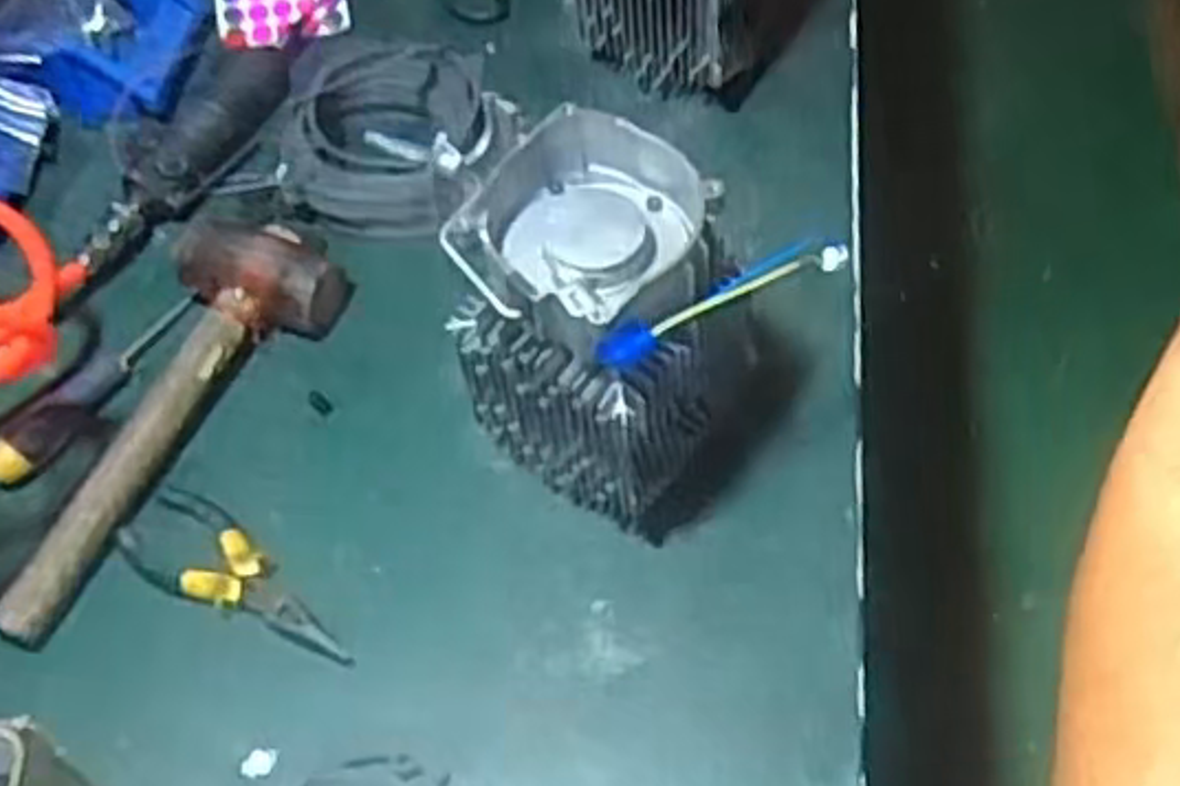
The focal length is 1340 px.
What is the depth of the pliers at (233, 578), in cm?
74.7
